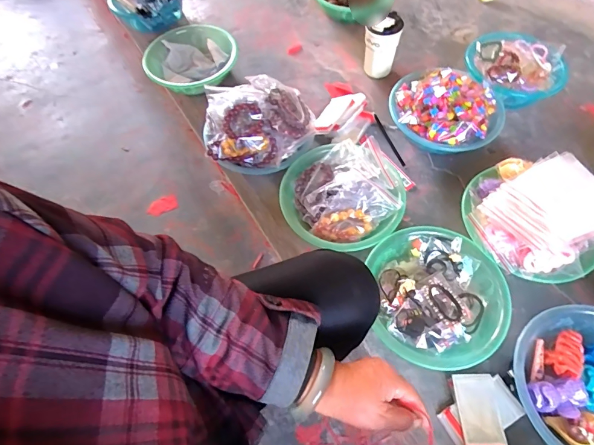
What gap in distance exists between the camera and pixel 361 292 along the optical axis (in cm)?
45.1

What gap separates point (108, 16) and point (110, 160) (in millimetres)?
711

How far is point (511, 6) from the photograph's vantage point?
1.074 meters

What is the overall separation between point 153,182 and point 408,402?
3.172 feet

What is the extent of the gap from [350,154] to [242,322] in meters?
0.462

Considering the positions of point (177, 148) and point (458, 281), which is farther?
point (177, 148)

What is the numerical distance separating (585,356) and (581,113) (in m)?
0.594

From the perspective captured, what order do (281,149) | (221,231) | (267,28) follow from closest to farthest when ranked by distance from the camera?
(281,149) < (221,231) < (267,28)

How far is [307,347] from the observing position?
366mm

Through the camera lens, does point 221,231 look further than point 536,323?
Yes

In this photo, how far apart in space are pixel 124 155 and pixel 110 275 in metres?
0.983

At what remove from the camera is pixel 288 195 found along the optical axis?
74.1 cm

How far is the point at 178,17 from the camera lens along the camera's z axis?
1.144m

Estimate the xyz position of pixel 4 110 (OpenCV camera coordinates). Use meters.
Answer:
(-1.056, -0.407, 1.319)

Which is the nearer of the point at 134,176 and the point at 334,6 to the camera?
the point at 334,6

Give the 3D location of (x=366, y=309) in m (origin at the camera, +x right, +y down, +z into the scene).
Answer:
(0.086, 0.108, 0.451)

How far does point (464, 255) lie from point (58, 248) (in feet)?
2.008

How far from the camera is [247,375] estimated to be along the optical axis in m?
0.358

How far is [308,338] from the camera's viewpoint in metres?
0.373

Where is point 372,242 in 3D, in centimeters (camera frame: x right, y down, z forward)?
(13.8, 3.6, 66.3)

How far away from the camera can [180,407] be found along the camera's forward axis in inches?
11.03

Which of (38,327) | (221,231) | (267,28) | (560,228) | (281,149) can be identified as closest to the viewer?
(38,327)

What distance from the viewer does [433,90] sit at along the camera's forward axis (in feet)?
2.506
